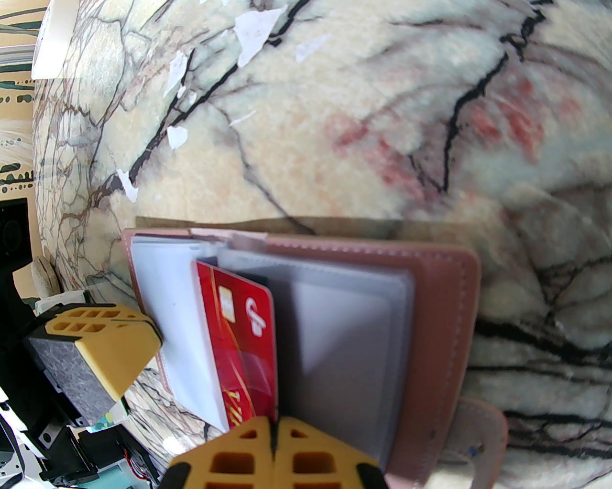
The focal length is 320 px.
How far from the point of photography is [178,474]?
53 mm

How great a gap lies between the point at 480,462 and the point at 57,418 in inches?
7.97

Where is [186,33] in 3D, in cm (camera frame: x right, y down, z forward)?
(-3.8, -9.1, 10.9)

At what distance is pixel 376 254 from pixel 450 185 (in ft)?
0.08

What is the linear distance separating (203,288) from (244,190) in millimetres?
38

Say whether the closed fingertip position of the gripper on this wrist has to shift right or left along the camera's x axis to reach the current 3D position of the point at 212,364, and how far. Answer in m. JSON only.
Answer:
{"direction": "left", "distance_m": 0.028}

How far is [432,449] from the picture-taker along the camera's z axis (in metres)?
0.07

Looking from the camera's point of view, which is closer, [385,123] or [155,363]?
[385,123]

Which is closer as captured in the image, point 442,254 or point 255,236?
point 442,254

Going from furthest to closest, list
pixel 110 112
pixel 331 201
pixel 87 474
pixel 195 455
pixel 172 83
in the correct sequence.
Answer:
pixel 87 474, pixel 110 112, pixel 172 83, pixel 331 201, pixel 195 455

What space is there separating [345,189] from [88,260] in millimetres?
247

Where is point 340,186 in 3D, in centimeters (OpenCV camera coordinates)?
(1.7, -1.6, 8.1)

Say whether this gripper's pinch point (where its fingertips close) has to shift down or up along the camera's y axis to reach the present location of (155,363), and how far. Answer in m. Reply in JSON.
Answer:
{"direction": "down", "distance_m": 0.027}

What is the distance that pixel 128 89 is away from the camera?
0.15 meters

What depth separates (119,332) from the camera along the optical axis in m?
0.13

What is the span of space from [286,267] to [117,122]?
14.4 centimetres

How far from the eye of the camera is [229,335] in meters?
0.11

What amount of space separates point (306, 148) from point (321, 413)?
0.08m

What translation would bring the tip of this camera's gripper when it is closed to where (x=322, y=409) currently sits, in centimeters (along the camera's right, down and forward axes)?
(1.3, 0.4, 0.3)

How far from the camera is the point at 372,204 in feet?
0.25

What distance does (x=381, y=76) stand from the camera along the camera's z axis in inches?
2.63

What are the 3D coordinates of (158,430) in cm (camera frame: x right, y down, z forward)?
(-10.3, 15.9, 23.1)

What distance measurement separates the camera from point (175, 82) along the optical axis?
119 mm

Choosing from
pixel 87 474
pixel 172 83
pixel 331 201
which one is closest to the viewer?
pixel 331 201

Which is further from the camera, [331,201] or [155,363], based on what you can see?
[155,363]

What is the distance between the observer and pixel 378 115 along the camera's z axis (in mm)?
70

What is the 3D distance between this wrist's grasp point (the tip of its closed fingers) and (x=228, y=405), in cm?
4.1
